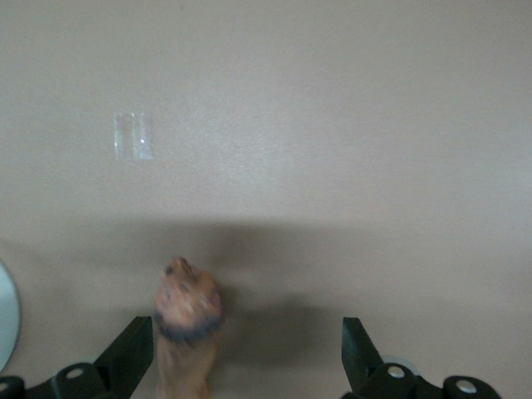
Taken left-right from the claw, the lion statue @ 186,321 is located 0.026 m left.
